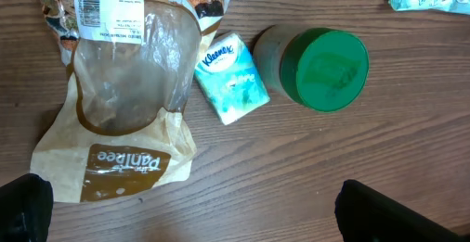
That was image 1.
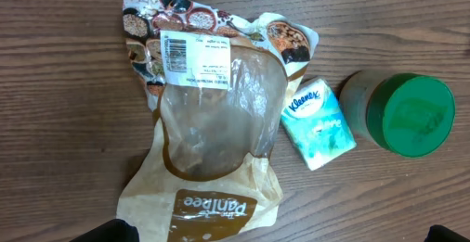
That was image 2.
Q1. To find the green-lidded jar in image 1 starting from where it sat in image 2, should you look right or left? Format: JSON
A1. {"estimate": "left"}

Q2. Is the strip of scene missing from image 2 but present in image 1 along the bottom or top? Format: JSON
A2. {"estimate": "bottom"}

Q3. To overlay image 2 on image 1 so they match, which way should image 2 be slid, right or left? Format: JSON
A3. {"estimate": "left"}

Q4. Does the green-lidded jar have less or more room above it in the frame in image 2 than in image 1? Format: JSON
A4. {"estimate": "more"}

